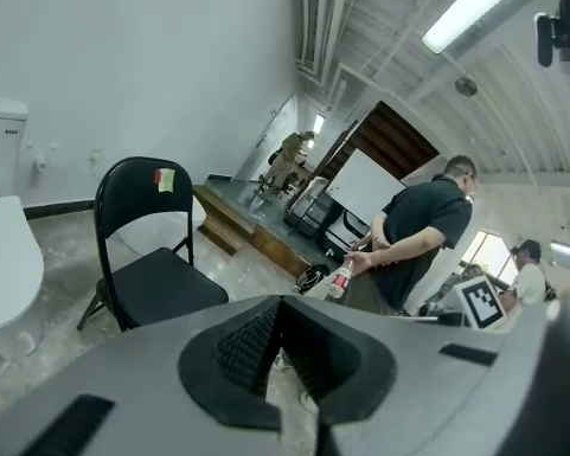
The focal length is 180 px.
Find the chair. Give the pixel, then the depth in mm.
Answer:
[147, 258], 629 mm

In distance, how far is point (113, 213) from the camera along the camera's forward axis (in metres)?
0.348

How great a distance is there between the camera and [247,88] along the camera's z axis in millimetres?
1642

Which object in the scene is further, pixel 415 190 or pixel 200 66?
pixel 200 66

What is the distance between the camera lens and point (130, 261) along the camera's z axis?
94.8 cm

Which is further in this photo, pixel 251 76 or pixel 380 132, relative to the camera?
pixel 380 132

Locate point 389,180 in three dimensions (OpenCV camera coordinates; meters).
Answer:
(1.656, -0.717, 2.545)

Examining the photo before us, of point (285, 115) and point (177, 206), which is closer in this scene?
point (177, 206)

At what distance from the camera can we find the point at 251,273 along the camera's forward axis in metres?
1.811

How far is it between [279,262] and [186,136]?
1.794 meters

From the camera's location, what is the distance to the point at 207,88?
1.195m

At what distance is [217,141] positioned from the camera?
6.338ft

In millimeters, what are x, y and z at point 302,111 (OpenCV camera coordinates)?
(471, -2905, 3921)

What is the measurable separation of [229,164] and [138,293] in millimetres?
2535

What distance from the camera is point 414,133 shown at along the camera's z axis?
2.155 meters

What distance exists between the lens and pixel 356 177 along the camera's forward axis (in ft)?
8.506

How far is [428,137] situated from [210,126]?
2925 mm

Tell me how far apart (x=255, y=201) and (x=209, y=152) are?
1.323 m
